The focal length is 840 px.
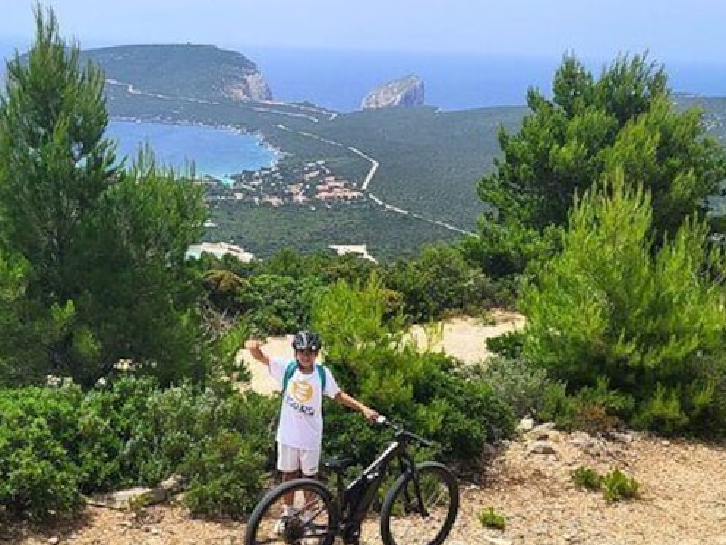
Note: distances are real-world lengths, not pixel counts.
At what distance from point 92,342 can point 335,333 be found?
3271 millimetres

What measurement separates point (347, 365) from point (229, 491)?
6.21 ft

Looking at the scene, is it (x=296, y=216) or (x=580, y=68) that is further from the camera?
(x=296, y=216)

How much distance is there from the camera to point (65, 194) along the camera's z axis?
1024 cm

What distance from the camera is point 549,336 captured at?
10375mm

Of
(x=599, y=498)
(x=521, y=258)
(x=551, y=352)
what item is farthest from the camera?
(x=521, y=258)

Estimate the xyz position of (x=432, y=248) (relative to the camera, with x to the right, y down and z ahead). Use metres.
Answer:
(1.90, -0.67, 23.56)

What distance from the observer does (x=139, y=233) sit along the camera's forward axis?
35.0 feet

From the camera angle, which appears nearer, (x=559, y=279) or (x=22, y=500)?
(x=22, y=500)

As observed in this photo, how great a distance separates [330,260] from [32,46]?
1775cm

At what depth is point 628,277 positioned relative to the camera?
9992 millimetres

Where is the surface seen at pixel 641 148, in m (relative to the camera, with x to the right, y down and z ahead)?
(6.51, -2.91, 20.36)

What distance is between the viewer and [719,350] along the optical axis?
10.8m

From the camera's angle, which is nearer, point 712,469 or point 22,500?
point 22,500

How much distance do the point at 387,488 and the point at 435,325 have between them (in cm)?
209

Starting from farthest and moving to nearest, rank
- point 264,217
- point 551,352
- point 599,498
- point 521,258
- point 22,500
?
point 264,217, point 521,258, point 551,352, point 599,498, point 22,500

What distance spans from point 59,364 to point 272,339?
29.0 ft

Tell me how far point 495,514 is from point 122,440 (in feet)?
10.9

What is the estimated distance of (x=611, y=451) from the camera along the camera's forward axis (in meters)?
9.03

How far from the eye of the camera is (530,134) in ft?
73.6

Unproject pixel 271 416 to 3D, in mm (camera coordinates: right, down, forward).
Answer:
(-856, 1343, 7839)

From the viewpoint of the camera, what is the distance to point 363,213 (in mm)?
65911

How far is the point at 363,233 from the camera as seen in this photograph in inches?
2281
